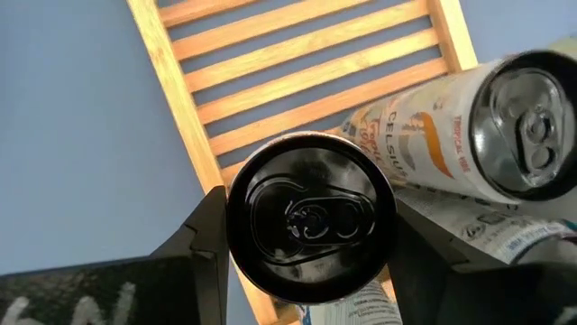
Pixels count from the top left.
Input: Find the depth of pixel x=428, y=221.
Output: 8.5cm
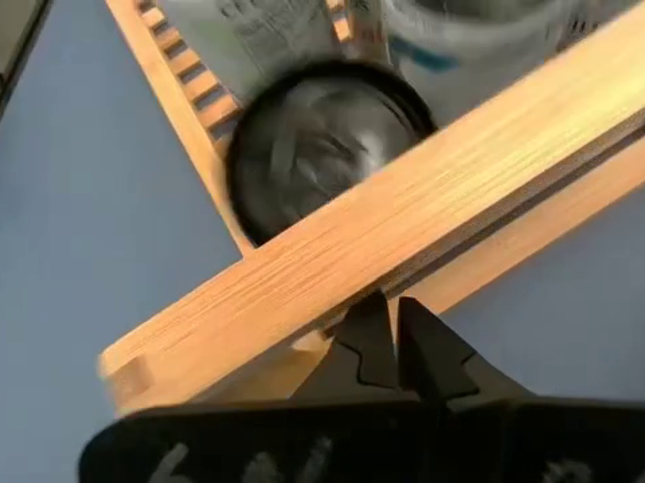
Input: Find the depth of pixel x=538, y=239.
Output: 21.2cm
